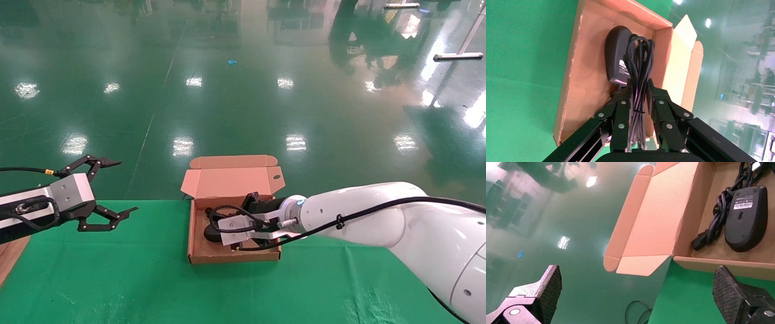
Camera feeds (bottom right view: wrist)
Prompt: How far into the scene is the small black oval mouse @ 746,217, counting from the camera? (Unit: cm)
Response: 36.6 cm

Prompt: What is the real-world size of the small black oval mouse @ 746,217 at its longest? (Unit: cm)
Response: 10.0 cm

